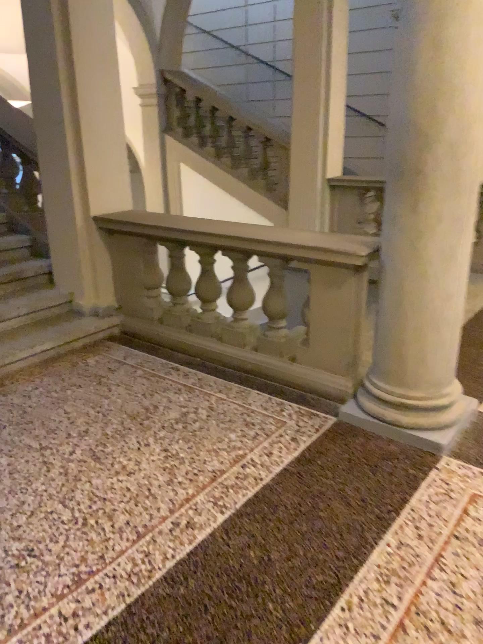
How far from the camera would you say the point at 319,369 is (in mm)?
2961

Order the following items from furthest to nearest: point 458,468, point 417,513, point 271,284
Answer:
point 271,284 → point 458,468 → point 417,513

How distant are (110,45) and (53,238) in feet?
4.60

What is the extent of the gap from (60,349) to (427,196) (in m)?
2.46

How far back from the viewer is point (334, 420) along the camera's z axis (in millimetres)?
2750

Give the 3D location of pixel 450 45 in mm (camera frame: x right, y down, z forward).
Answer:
(803, -1032, 2051)

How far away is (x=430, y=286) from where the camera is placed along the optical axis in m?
2.36

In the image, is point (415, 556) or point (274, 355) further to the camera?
point (274, 355)

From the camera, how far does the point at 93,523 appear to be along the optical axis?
6.78 feet

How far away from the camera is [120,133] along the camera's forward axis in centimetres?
365

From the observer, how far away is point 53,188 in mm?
3793

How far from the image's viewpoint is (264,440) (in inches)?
102

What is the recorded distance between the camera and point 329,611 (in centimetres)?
167

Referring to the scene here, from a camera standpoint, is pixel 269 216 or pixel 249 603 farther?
pixel 269 216

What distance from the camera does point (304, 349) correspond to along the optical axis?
3053mm

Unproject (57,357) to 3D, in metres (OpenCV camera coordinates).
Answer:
(-1.20, 0.28, 3.52)

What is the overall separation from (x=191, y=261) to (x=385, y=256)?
1.42 m

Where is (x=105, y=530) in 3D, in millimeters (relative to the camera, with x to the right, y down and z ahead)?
(-510, 816, 2027)

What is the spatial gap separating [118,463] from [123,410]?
0.49 metres

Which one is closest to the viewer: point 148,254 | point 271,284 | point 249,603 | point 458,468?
point 249,603

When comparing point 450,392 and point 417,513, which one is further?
point 450,392

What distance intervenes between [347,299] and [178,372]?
3.84 ft

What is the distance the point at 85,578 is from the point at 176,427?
0.98 meters
